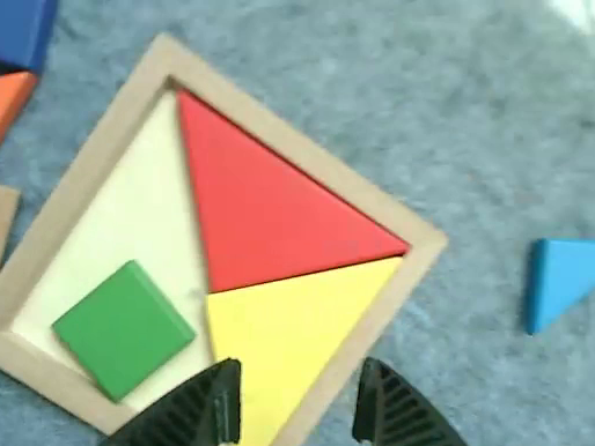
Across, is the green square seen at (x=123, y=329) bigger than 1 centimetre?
yep
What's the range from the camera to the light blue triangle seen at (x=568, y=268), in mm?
176 millimetres
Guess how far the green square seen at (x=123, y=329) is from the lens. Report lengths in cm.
17.4 centimetres
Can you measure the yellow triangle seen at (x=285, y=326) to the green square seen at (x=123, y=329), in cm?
5.4 centimetres
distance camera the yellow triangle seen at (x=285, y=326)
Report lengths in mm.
175 millimetres
